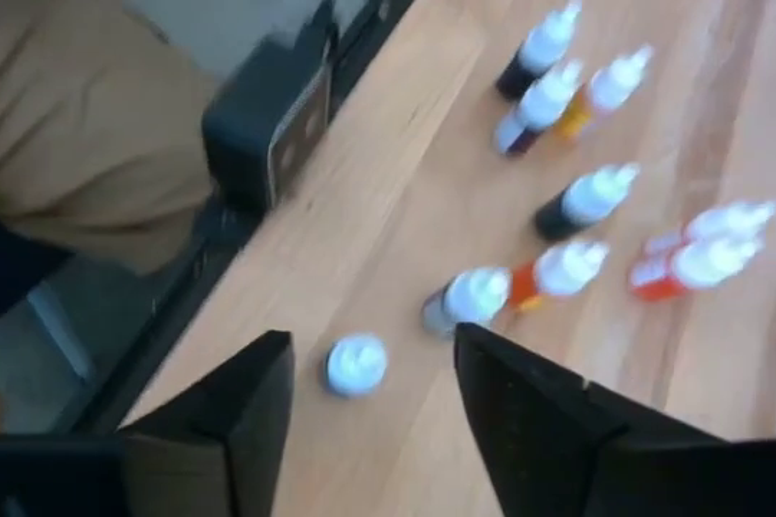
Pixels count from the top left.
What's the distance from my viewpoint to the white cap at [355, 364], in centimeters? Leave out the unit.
14.0

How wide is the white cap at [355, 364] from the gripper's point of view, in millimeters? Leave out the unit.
19

